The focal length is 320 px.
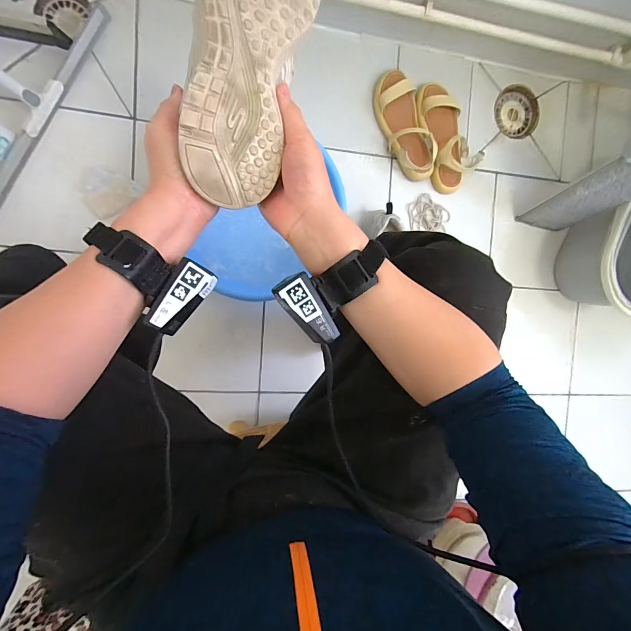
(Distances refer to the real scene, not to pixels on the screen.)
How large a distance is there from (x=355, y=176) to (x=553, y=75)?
0.631 meters

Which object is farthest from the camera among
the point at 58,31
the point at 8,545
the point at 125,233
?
the point at 58,31

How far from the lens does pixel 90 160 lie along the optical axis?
674 millimetres

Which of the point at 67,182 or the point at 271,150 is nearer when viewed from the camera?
the point at 271,150

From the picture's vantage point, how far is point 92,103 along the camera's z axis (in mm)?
705

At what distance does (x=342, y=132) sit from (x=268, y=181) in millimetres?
604

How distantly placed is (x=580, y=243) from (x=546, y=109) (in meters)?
0.398

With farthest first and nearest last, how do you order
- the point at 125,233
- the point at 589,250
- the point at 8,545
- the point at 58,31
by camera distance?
1. the point at 589,250
2. the point at 58,31
3. the point at 125,233
4. the point at 8,545

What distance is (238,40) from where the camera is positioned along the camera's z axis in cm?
26.0

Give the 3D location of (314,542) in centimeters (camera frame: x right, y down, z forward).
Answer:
(-0.1, 20.2, 28.7)

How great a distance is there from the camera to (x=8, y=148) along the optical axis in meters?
0.639

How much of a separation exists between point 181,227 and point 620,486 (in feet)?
4.859

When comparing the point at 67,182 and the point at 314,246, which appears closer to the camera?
the point at 314,246

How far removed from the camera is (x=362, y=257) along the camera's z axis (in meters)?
0.282

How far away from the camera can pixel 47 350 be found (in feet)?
0.738

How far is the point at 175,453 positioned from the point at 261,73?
1.327ft

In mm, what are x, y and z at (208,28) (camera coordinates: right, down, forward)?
(-82, -220, 248)

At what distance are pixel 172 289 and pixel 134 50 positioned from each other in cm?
76.2

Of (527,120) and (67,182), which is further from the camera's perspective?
(527,120)

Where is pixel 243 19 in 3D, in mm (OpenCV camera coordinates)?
(-57, -237, 259)

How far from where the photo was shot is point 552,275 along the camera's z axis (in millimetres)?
938

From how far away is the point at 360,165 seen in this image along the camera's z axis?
819mm

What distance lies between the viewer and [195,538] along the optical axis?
0.326 meters
